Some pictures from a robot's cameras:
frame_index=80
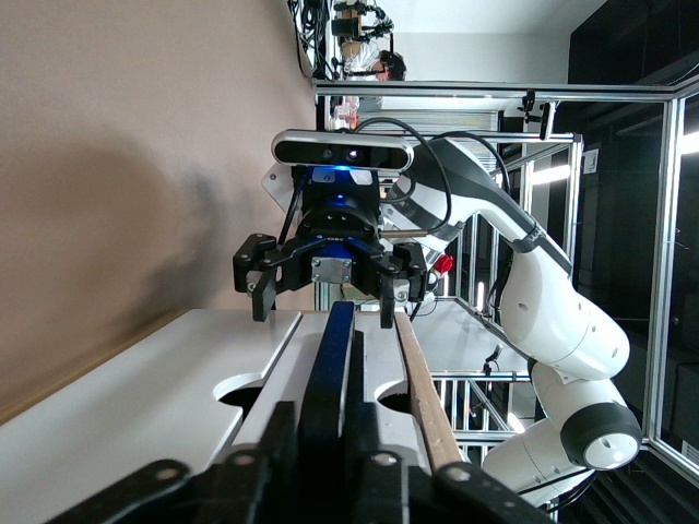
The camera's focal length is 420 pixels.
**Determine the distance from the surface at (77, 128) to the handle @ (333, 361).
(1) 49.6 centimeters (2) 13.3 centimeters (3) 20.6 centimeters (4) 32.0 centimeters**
(3)

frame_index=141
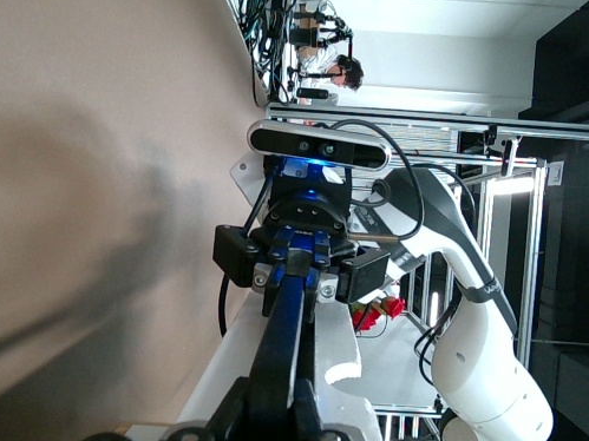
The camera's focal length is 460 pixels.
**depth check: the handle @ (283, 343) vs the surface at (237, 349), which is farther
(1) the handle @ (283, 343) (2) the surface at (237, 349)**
(2)

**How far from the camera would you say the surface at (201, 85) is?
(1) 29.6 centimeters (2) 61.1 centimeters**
(2)

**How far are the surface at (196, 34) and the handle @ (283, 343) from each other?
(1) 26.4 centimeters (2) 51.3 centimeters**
(2)

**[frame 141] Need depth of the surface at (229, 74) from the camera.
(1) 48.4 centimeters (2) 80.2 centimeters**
(2)

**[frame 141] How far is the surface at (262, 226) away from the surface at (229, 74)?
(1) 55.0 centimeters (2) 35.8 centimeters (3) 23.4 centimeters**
(1)

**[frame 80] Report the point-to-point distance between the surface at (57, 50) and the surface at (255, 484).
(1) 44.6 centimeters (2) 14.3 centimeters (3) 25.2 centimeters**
(3)

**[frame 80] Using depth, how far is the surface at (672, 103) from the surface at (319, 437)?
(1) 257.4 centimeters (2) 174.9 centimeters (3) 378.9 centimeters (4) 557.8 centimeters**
(2)

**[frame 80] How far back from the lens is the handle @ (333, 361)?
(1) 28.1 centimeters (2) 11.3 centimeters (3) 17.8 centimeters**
(3)

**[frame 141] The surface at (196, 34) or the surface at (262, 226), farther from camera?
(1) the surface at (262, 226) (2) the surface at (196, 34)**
(2)

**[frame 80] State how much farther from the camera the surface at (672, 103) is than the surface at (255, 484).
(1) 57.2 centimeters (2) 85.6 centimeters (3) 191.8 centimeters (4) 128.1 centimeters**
(4)

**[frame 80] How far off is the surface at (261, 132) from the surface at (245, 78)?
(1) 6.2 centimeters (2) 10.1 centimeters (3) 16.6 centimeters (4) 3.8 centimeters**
(2)

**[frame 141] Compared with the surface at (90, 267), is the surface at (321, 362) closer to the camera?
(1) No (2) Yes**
(2)

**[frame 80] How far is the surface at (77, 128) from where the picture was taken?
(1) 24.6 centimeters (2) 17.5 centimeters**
(1)

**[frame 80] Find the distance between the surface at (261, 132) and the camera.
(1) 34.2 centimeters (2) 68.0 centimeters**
(2)

